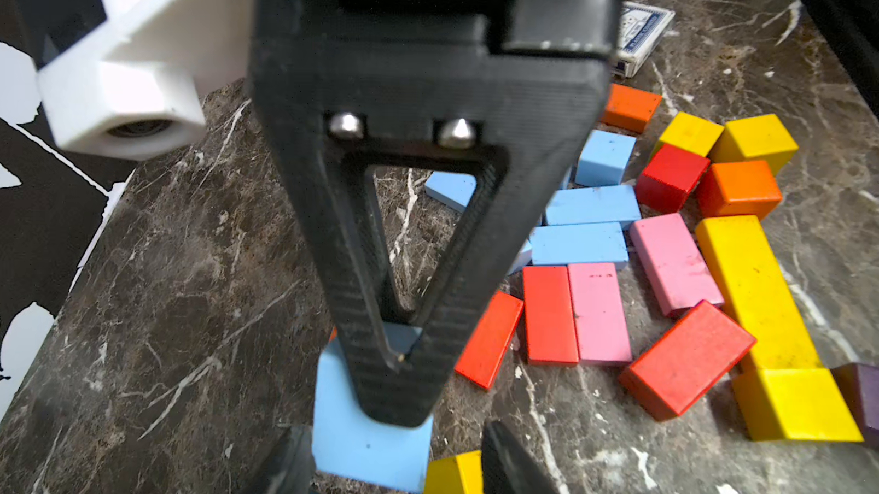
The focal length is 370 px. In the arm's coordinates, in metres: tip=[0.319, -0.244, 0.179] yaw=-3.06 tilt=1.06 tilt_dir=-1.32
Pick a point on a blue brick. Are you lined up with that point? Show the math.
Blue brick: at (565, 243)
Spot straight below the gripper: (390, 436)
Gap right in the picture ≈ 0.084 m
Gap up in the picture ≈ 0.122 m
Picture right, in the arm's axes = (cos(yaw), sin(yaw)) = (cos(-3.06), sin(-3.06)) = (-0.997, -0.082)
Picture up, in the arm's axes = (-sin(yaw), cos(yaw)) = (0.082, -0.997)
Move = gap right · picture right + gap up · picture up = 0.084 · (-0.997, -0.082) + 0.122 · (0.082, -0.997) = (-0.074, -0.129) m
New position = tip + move = (0.319, -0.244) + (-0.074, -0.129) = (0.245, -0.373) m
Length of the move = √((-0.074)² + (-0.129)²) = 0.149 m
Lined up (within 0.02 m)? 0.149 ≥ 0.02, so no
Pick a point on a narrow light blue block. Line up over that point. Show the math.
Narrow light blue block: at (609, 148)
Spot straight below the gripper: (390, 436)
Gap right in the picture ≈ 0.127 m
Gap up in the picture ≈ 0.180 m
Picture right, in the arm's axes = (cos(yaw), sin(yaw)) = (cos(-3.06), sin(-3.06)) = (-0.997, -0.082)
Picture up, in the arm's axes = (-sin(yaw), cos(yaw)) = (0.082, -0.997)
Move = gap right · picture right + gap up · picture up = 0.127 · (-0.997, -0.082) + 0.180 · (0.082, -0.997) = (-0.112, -0.190) m
New position = tip + move = (0.319, -0.244) + (-0.112, -0.190) = (0.207, -0.434) m
Length of the move = √((-0.112)² + (-0.190)²) = 0.221 m
Lined up before moving (within 0.02 m)? 0.221 ≥ 0.02, so no
